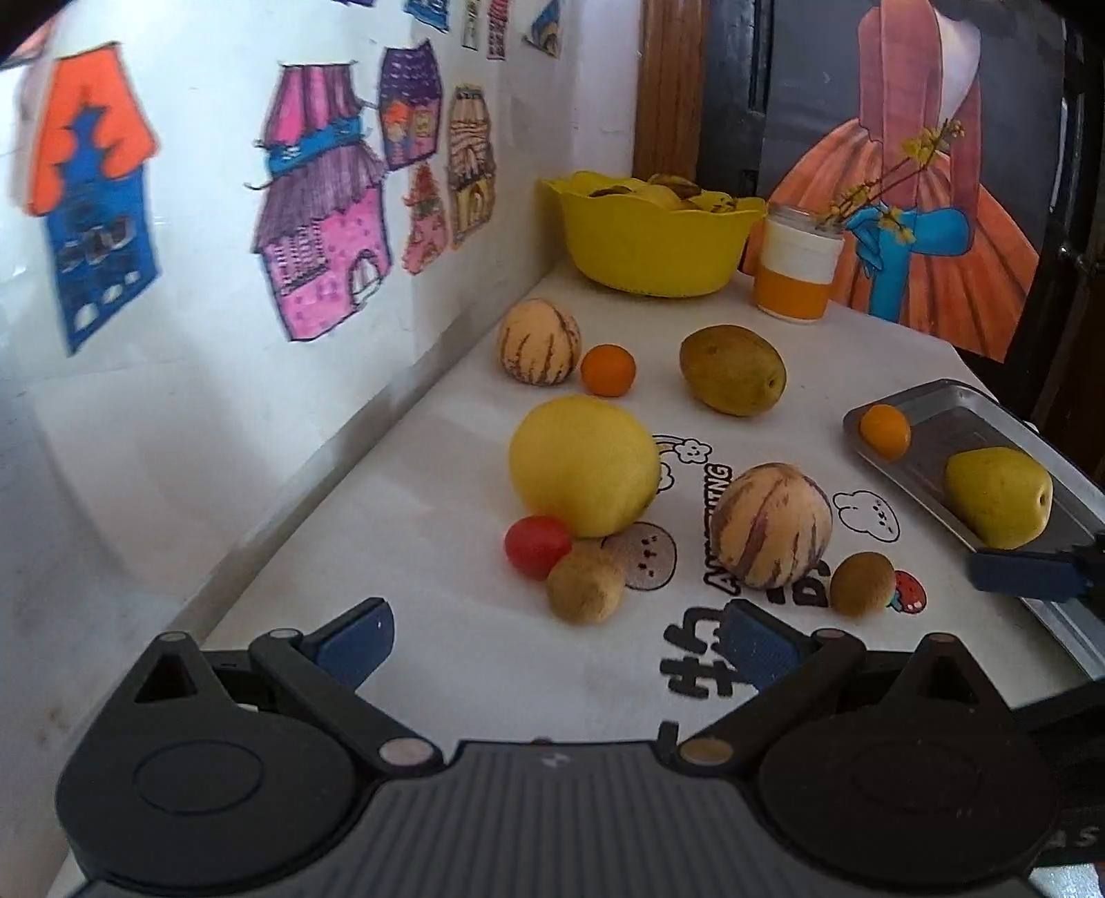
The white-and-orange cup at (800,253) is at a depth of 15.7 inches.
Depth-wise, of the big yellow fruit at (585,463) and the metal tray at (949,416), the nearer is the big yellow fruit.
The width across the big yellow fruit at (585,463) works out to 2.3 inches.
